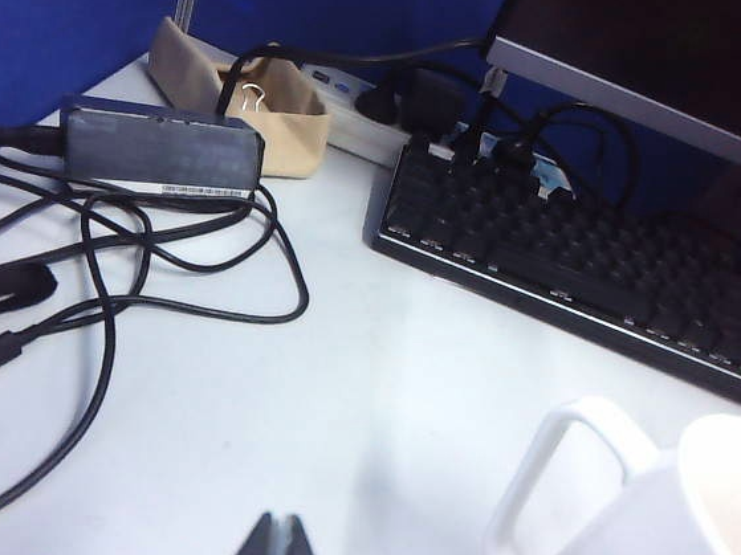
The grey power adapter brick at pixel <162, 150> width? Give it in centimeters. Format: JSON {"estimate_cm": 5}
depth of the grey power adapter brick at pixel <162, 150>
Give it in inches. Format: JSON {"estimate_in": 14}
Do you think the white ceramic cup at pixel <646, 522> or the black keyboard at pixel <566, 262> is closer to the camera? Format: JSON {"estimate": "white ceramic cup"}
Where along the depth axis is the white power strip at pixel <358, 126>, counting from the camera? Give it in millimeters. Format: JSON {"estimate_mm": 501}
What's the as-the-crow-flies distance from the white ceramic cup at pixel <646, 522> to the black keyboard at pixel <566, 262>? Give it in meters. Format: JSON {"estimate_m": 0.29}
